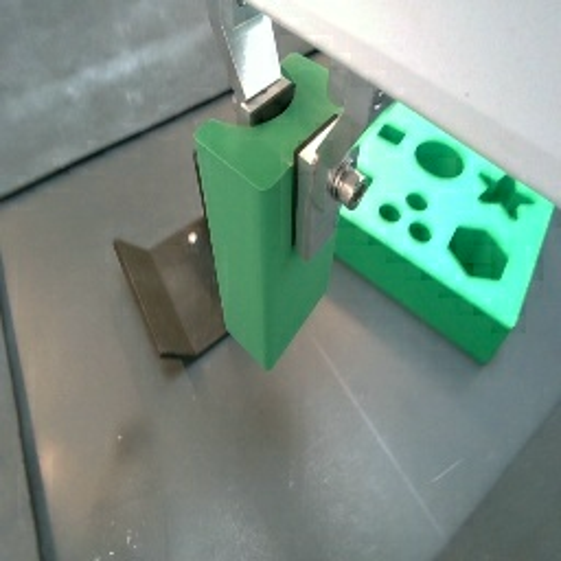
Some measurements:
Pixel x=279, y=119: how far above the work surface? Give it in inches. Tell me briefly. Relative to the work surface, the height of pixel x=279, y=119 is 8 inches.
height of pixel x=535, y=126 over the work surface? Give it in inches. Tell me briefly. Relative to the work surface, the height of pixel x=535, y=126 is 10 inches.
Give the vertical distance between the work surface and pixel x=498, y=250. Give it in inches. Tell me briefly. Pixel x=498, y=250 is 2 inches above the work surface.
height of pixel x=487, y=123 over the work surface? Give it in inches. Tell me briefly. Measured up from the work surface, pixel x=487, y=123 is at 10 inches.
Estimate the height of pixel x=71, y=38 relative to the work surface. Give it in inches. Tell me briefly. Measured up from the work surface, pixel x=71, y=38 is at 3 inches.
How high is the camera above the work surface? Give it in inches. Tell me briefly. The camera is 11 inches above the work surface.
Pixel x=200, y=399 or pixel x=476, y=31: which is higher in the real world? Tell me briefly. Of pixel x=200, y=399 and pixel x=476, y=31, pixel x=476, y=31 is higher.
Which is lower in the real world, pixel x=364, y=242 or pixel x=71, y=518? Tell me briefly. Of pixel x=364, y=242 and pixel x=71, y=518, pixel x=71, y=518 is lower.
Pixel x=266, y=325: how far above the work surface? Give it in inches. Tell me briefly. Pixel x=266, y=325 is 6 inches above the work surface.
